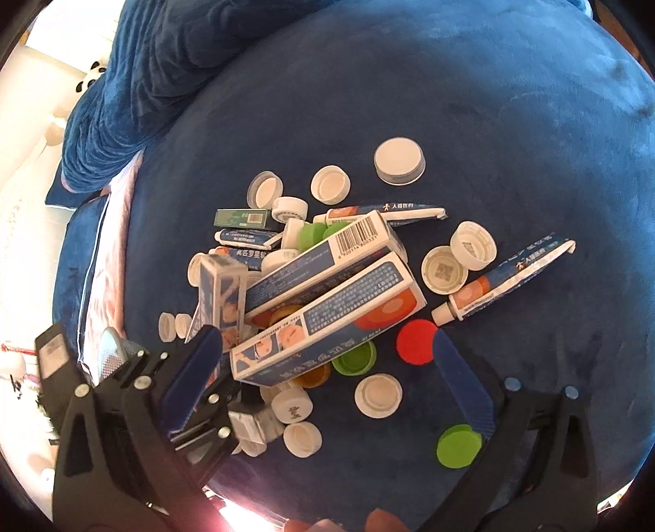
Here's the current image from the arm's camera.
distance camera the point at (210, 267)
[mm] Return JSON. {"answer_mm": 163}
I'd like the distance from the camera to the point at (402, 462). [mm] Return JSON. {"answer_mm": 130}
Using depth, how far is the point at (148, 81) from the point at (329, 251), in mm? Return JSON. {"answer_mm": 583}
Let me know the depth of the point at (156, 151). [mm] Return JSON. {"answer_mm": 494}
